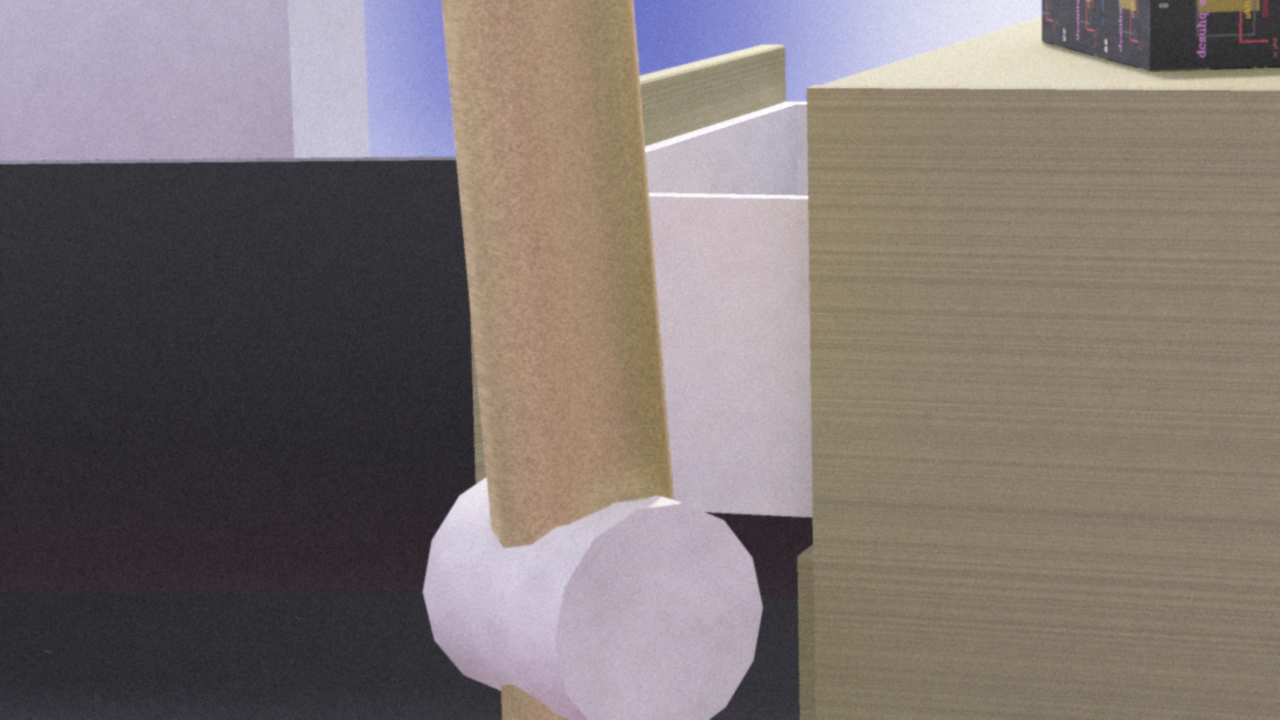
What depth would a depth sensor at the camera report for point column 1058, row 31? Give it in centimetres.
Answer: Looking through the camera, point column 1058, row 31 is about 136.8 centimetres away.
Tell me the distance between the camera and point column 1260, row 87. Give it in centimetres.
Answer: Point column 1260, row 87 has a depth from the camera of 115.0 centimetres.
I'd like the distance from the camera to point column 1028, row 690. Give it in centimetres.
Answer: Point column 1028, row 690 sits 120.2 centimetres from the camera.
How far is point column 557, row 675 from me, looking through this camera? Give it in centimetres.
Answer: In this image, the depth of point column 557, row 675 is roughly 109.9 centimetres.
Length of the straight line joining point column 866, row 400 and point column 1260, row 87? Give it in centimetres.
Answer: The segment joining point column 866, row 400 and point column 1260, row 87 has a length of 18.2 centimetres.
What is the distance between the camera and point column 866, row 400? Give it in centimetres.
Answer: The depth of point column 866, row 400 is 120.4 centimetres.
What's the distance between point column 617, row 708 and point column 1028, row 690? Give it in centimetres.
Answer: The Euclidean distance from point column 617, row 708 to point column 1028, row 690 measures 17.6 centimetres.
